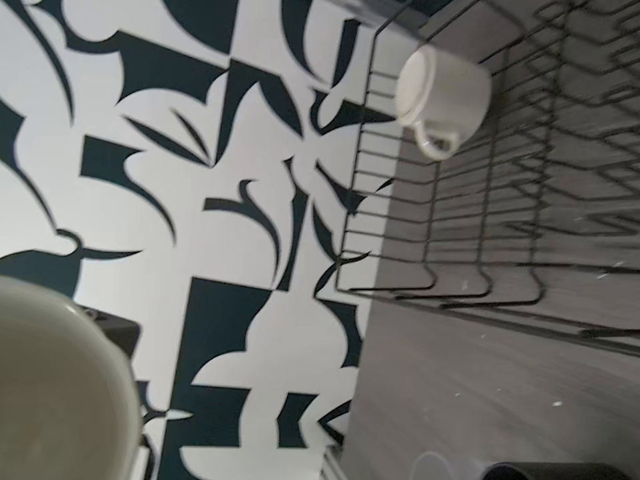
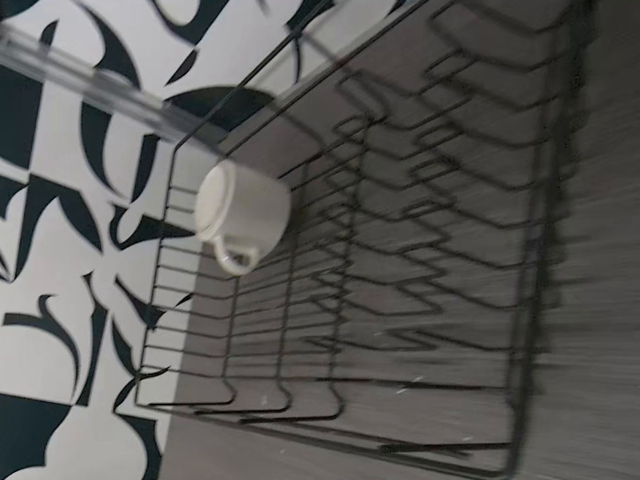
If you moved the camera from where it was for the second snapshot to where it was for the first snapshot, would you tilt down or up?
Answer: down
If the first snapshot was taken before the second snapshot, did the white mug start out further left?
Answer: no
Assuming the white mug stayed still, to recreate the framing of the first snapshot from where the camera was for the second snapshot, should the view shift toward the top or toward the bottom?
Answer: toward the bottom
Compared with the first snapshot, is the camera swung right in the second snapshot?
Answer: yes
